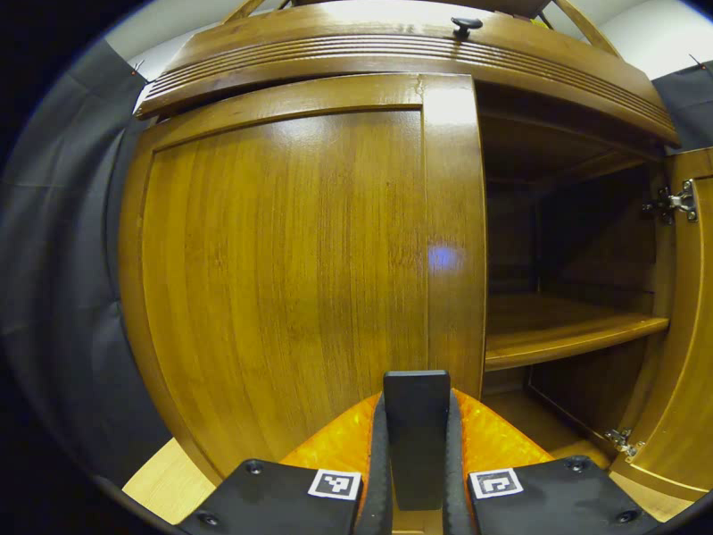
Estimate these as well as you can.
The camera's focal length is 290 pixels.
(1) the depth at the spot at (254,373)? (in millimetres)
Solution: 180 mm
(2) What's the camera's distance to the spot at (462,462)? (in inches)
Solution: 2.7 in
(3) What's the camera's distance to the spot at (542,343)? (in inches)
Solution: 7.6 in
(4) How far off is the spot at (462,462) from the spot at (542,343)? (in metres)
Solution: 0.173 m
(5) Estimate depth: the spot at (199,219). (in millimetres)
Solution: 175 mm
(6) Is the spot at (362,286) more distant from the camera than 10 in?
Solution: no
